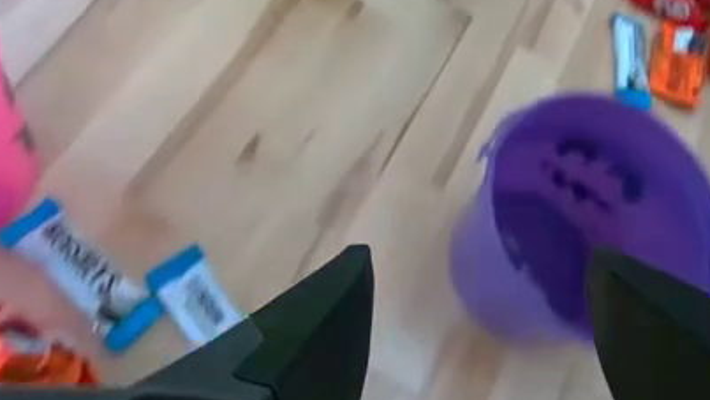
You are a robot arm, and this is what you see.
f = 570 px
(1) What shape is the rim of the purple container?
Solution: Round
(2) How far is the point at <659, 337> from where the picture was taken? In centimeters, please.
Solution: 7.4 cm
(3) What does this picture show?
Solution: A black two-fingered gripper is over a light wooden surface with a purple bucket, several small wrapped candies in blue-and-white, orange and red packaging, and part of a pink object at the left edge.
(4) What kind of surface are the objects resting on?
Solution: Light wooden surface
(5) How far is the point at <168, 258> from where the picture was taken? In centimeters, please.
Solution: 36.0 cm
